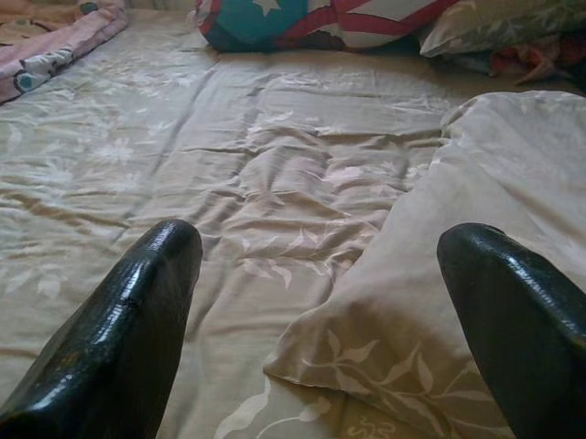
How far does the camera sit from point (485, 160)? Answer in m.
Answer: about 0.45 metres
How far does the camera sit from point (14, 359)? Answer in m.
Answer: about 0.35 metres
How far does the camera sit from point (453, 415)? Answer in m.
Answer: about 0.27 metres
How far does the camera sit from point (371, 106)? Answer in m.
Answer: about 0.78 metres
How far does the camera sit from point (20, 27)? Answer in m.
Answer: about 1.03 metres
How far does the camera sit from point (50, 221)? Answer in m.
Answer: about 0.50 metres
